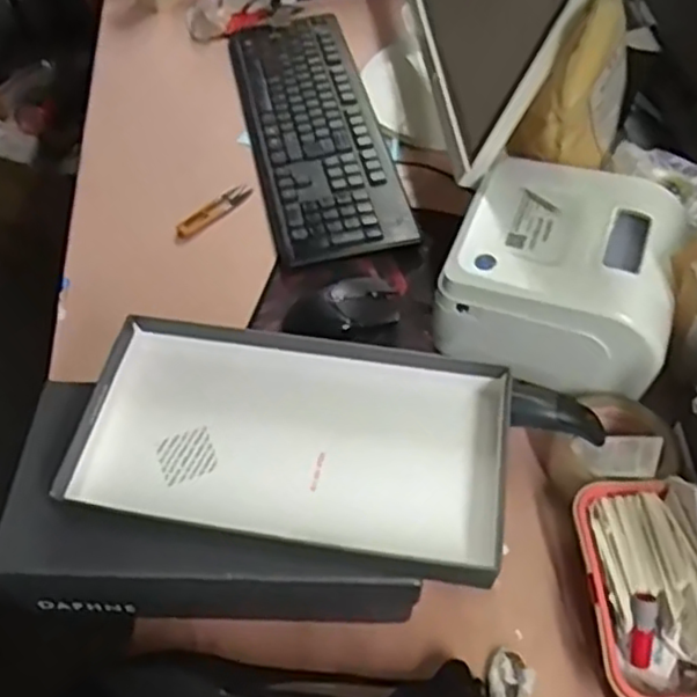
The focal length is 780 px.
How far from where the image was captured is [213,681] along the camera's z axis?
1.744ft

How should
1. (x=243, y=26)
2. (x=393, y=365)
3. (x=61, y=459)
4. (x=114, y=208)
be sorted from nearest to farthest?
1. (x=61, y=459)
2. (x=393, y=365)
3. (x=114, y=208)
4. (x=243, y=26)

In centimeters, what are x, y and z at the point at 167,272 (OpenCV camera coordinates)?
(-19.4, -8.1, 82.8)

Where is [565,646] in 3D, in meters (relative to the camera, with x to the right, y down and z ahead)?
(0.165, 0.227, 0.593)

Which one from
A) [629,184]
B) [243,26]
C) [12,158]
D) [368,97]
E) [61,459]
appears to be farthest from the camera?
[12,158]

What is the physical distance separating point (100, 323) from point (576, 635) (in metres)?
0.529

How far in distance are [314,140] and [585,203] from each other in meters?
0.361

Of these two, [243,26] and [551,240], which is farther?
[243,26]

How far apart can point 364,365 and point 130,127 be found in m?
0.473

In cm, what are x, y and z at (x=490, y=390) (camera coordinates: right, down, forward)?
(10.9, 3.3, 59.8)

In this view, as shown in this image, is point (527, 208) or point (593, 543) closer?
point (593, 543)

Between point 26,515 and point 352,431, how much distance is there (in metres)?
0.236

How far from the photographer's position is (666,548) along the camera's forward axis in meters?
0.567

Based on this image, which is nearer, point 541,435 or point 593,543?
point 593,543

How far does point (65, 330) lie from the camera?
2.507ft

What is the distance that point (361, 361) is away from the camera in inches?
24.44

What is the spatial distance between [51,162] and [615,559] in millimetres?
1322

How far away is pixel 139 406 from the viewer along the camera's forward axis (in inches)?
23.50

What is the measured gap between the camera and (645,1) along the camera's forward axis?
833mm

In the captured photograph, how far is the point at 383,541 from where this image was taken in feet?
1.745

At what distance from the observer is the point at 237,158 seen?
2.956ft

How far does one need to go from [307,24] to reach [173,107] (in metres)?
0.247

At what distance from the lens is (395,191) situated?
0.854 meters
